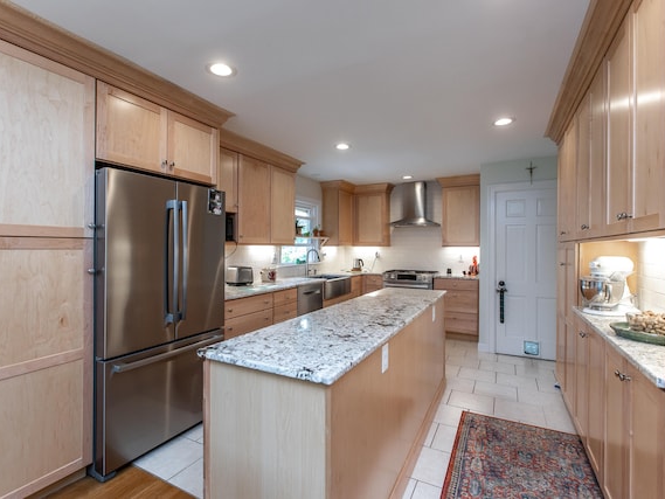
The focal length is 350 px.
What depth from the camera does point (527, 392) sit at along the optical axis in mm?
3294

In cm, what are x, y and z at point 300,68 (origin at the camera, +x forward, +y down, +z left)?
(212, -111, 20)

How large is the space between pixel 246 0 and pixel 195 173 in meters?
1.39

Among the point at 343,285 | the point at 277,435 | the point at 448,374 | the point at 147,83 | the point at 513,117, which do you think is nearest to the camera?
the point at 277,435

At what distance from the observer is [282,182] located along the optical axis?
423 centimetres

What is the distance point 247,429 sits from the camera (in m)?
1.25

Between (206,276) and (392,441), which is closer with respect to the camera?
(392,441)

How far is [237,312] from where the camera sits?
10.1 ft

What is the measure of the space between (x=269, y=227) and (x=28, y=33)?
2.61 m

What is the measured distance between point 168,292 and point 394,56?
202cm

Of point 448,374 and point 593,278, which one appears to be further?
point 448,374

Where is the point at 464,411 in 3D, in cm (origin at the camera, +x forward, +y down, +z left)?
(286, 132, -107)

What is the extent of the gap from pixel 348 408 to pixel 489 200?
3997 millimetres

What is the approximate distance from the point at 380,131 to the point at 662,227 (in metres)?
2.41

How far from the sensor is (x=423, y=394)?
2455mm

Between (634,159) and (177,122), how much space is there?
8.58 feet

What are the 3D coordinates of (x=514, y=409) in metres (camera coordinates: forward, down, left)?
(2.92, 1.32, -1.50)

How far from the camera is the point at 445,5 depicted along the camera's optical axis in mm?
1579

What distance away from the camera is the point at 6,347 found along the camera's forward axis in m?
1.62

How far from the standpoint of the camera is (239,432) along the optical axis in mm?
1261

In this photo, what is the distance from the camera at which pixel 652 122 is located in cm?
124

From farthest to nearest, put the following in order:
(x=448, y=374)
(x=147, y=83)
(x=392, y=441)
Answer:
(x=448, y=374) > (x=147, y=83) > (x=392, y=441)

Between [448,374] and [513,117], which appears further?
[448,374]
